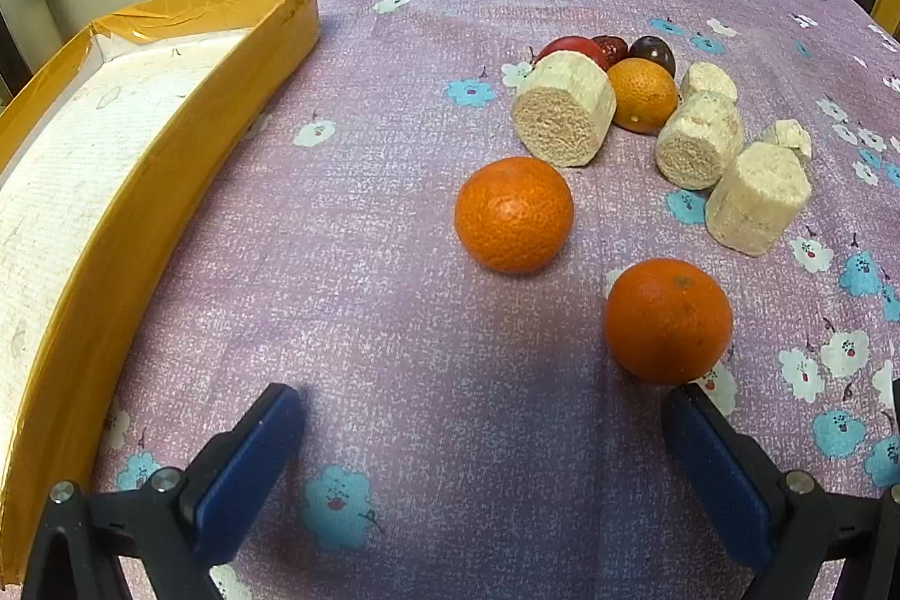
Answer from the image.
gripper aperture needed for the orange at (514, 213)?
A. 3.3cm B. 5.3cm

A. 3.3cm

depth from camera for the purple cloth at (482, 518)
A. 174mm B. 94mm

B. 94mm

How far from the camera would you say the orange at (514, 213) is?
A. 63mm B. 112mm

B. 112mm

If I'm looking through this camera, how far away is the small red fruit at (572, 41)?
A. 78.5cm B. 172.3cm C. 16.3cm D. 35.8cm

C. 16.3cm

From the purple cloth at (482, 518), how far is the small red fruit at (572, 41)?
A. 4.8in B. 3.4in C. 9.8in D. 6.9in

D. 6.9in

